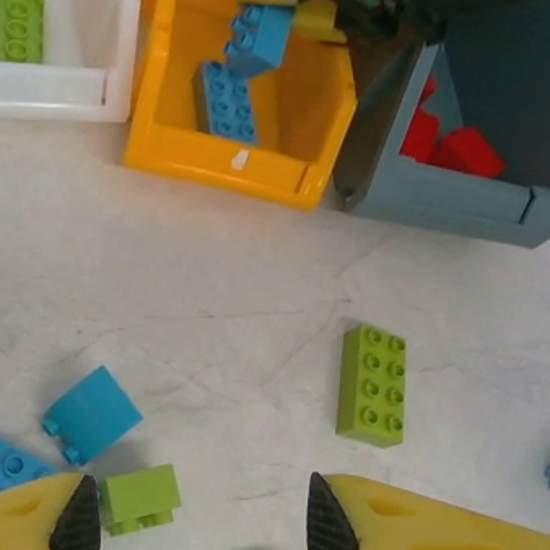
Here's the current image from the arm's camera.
> Which way should the wrist camera pan, right or left, to push the grey container at 501,209 out of the image soonest?
Left.
> If I pad the canvas so the green brick at 373,384 ends up centred, which side needs the extra padding, right or left?
Right.
> Which way should the white container at 5,87 slide to reach the farther side edge of the photo, right or left?
Right.
> What sign is the grey container at 501,209's horizontal offset from centre if rightward counts as positive, positive or negative?
Positive.
> Is the statement 'the green brick at 373,384 is to the right of the gripper, as the camera sees it' true or false?
True.
> Does the left side of the frame lie nearer to the white container at 5,87 than the right side does?
Yes.
